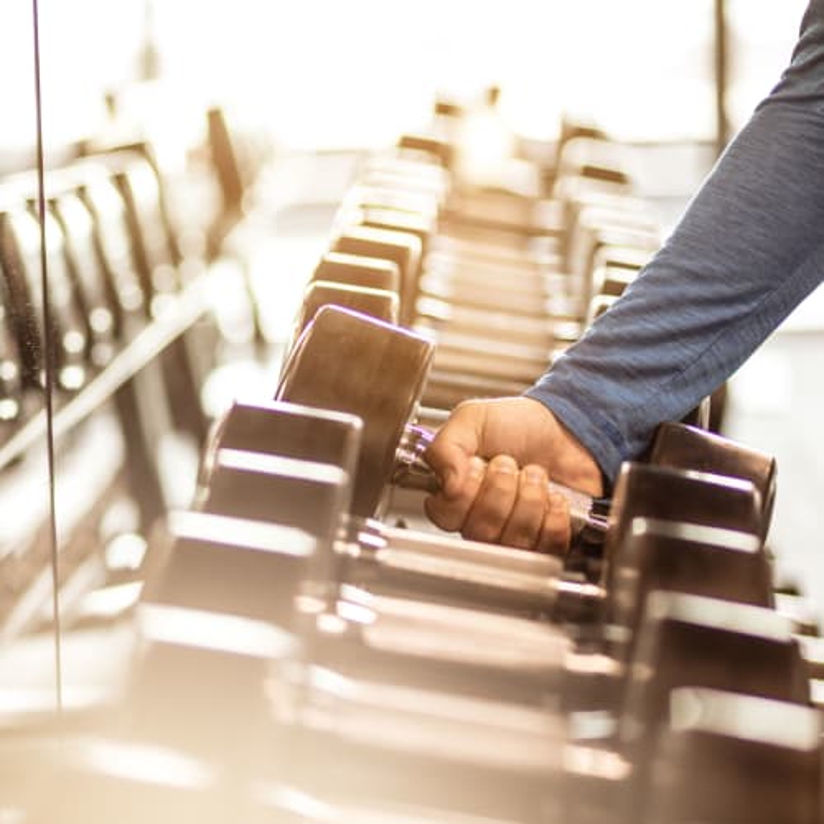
### Give me the longest visible dimension of the dumbbell handle at x=430, y=483. Use a full sentence.
The longest visible dimension of the dumbbell handle at x=430, y=483 is 0.14 m.

### please estimate depth for the dumbbell handle at x=430, y=483
Use a full sentence.
The camera sees the dumbbell handle at x=430, y=483 at a depth of 1.33 m.

